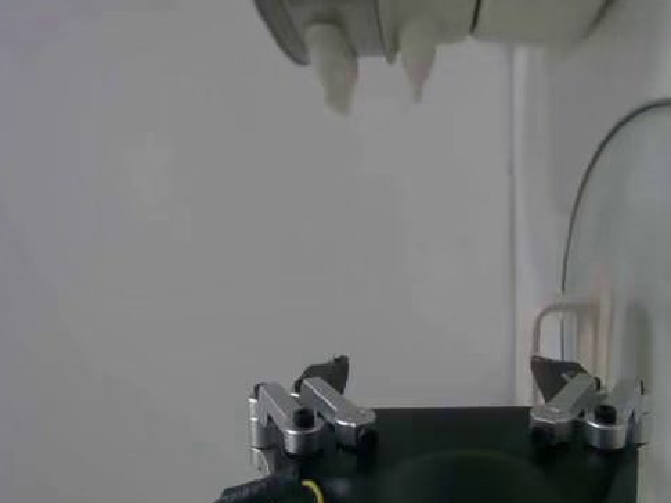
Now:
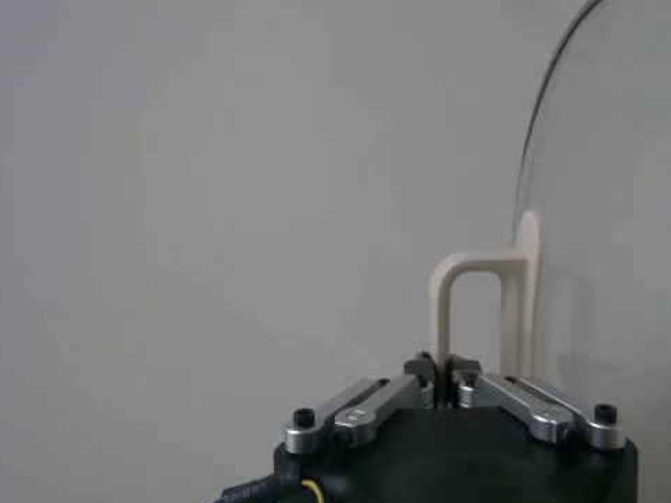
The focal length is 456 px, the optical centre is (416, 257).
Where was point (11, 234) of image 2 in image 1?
out of view
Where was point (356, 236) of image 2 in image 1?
[202, 321]
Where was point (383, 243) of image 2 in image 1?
[226, 325]
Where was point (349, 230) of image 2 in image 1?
[196, 316]
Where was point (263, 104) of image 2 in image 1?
[116, 214]
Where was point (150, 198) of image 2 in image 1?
[10, 299]
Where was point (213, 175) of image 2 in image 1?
[72, 275]
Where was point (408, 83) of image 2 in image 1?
[237, 194]
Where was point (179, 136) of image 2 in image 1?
[39, 243]
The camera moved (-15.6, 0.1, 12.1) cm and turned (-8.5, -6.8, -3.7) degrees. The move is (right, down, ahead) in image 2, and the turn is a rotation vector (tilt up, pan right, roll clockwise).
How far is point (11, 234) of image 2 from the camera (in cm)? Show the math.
Match in image 1: out of view, so can't triangulate
Estimated depth ≈ 64.4 cm
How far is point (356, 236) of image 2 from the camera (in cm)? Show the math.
Match in image 1: (202, 321)
Lens distortion: small
Corrected for the turn = (202, 321) rotated by (8.5, 6.8, 3.7) degrees = (265, 240)
Disparity in x = 265 - 356 = -91 px
Pixels from centre = 265 - 416 = -151 px
Depth = (focal length * move right - pixels from centre * move ahead) / disparity = (456 * (-15.6) - (-151) * 12.1) / (-91) = (-7113.6 - (-1827.1)) / (-91) = -5286.5 / (-91) = 58.1 cm
